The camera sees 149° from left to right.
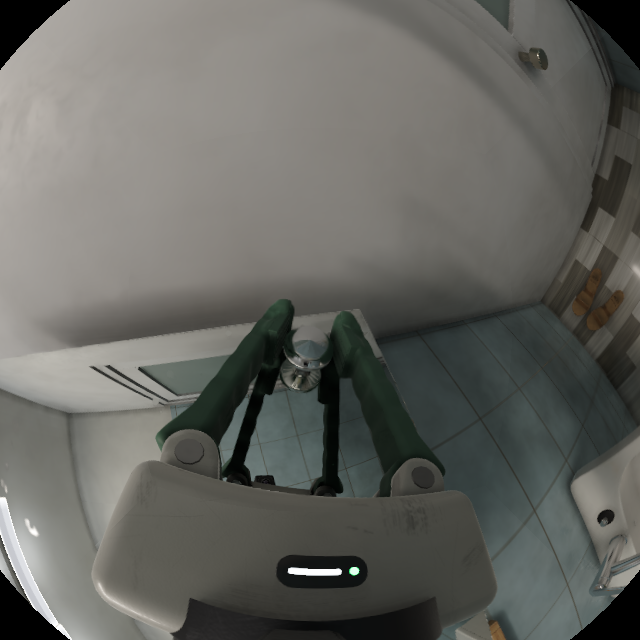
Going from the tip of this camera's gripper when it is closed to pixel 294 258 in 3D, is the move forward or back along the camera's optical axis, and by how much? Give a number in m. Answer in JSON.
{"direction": "forward", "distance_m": 0.152}

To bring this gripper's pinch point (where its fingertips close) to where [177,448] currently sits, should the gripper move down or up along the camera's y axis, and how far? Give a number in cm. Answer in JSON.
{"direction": "down", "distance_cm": 3.4}

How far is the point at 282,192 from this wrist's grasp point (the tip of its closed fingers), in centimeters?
17.9

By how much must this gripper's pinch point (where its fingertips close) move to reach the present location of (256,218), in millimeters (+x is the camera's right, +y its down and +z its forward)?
(-70, -126, 94)

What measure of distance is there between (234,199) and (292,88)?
14.4cm

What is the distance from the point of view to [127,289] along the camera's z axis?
0.257 m

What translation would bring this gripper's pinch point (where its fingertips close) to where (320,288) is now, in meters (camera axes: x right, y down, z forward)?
(0.007, -0.054, 0.205)

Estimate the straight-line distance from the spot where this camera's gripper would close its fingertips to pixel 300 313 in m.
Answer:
0.228

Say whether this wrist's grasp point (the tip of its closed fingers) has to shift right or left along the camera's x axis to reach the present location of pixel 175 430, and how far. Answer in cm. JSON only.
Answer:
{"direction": "left", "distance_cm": 4.2}

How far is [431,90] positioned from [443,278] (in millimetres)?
371

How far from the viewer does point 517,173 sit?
0.334 m

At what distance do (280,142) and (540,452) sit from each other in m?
0.735

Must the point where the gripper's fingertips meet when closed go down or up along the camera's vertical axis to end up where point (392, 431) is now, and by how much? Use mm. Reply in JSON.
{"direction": "down", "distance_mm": 42}

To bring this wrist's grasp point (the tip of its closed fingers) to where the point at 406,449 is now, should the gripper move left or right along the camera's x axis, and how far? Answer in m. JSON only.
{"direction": "right", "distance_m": 0.039}

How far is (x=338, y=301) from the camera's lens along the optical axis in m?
0.415

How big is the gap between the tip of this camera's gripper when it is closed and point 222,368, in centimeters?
8.7

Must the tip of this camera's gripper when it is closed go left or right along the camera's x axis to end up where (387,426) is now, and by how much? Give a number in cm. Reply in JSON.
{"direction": "right", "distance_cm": 3.5}

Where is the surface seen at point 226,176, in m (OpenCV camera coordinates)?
(-0.102, -0.157, 0.222)

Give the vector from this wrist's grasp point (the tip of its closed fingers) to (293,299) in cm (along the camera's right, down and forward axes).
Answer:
(-3.5, -3.6, 20.1)

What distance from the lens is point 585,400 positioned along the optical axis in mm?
444
